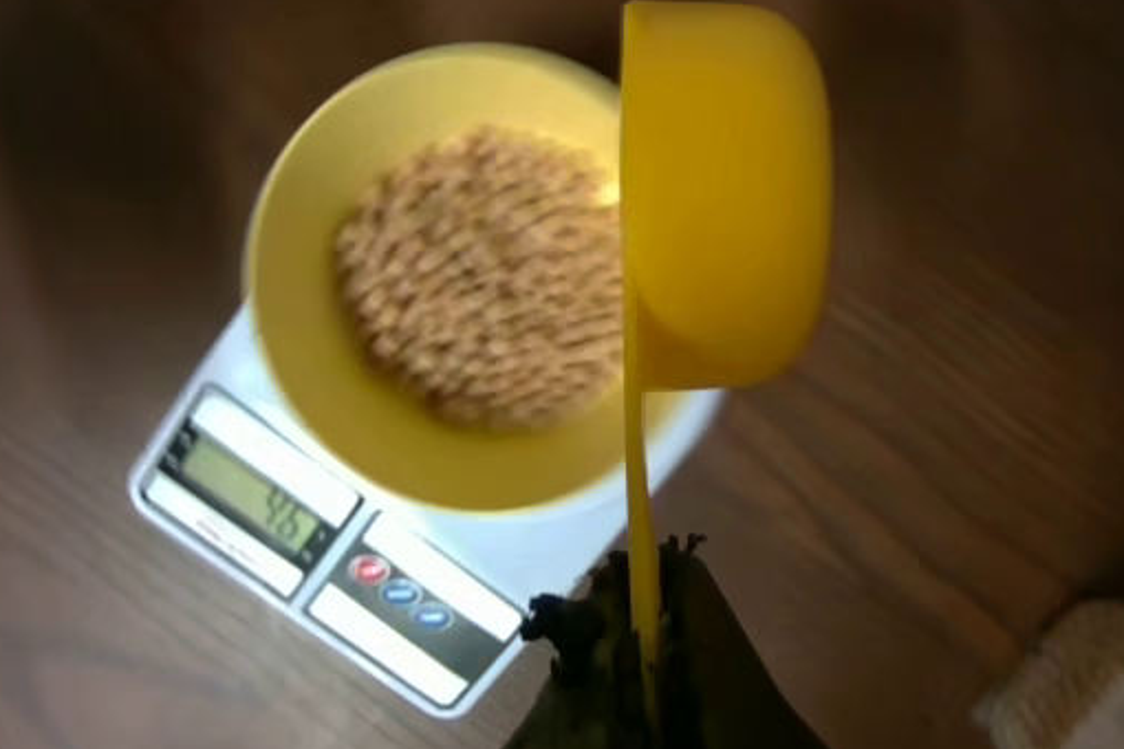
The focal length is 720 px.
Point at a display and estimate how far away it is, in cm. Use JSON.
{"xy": [287, 520], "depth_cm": 25.8}
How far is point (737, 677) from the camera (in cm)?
6.4
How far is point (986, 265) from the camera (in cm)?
26.7
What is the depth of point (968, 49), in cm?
25.6
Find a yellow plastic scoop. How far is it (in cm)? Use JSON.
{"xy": [728, 164], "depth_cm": 10.4}
